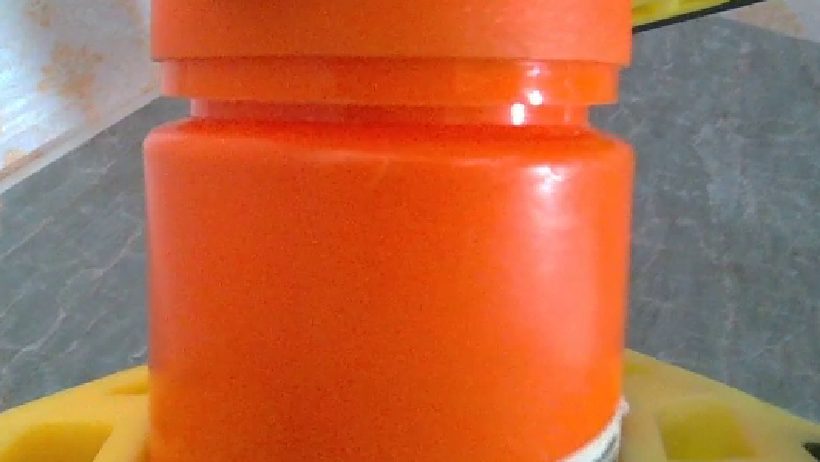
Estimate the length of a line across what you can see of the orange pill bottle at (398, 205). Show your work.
Actual span ≈ 4.8 cm
Edges: (147, 205), (629, 205)
Span in pixels = 629 - 147 = 482 px
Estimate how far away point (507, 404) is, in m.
0.053
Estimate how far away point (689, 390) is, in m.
0.070
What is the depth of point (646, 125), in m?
0.466
